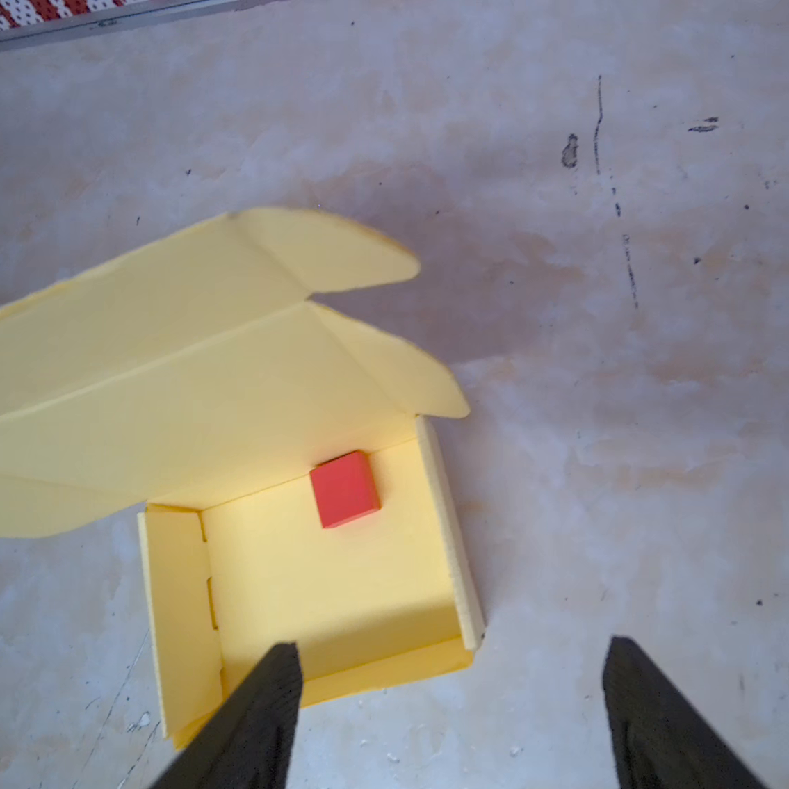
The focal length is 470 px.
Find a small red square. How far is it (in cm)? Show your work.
Position in the image: (342, 479)
Endpoints: (334, 459), (353, 519)
Size in pixels = sqrt((353 - 334)^2 + (519 - 459)^2) = 63 px
Actual size: about 3.1 cm
Distance = focal length * actual size / size in pixels = 470 * 3.1 / 63 = 23.1 cm
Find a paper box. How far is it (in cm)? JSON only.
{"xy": [166, 384], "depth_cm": 14.6}
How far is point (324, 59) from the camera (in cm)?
33.2
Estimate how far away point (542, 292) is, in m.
0.267
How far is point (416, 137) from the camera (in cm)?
30.4
